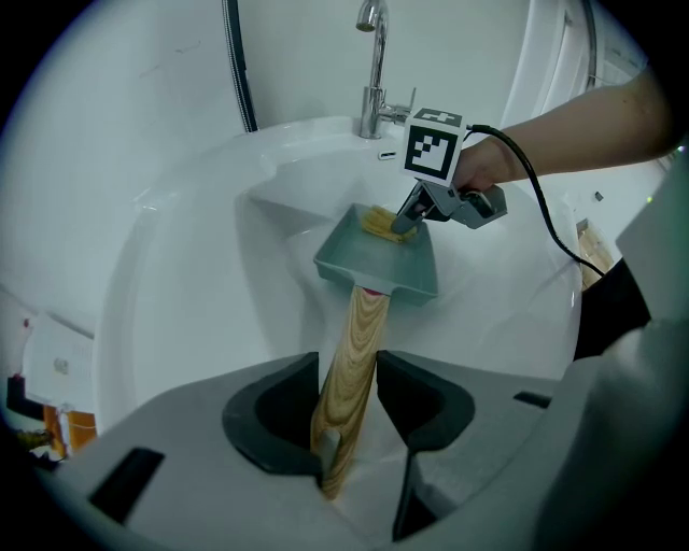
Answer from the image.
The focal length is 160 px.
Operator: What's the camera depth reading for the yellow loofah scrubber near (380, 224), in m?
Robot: 0.297 m
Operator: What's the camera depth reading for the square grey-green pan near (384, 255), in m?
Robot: 0.289 m
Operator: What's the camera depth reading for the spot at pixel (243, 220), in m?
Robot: 0.188 m
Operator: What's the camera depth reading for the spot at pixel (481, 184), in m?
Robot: 0.157 m
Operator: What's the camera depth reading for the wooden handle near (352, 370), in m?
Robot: 0.095 m
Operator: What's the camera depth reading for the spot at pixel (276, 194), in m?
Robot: 0.239 m
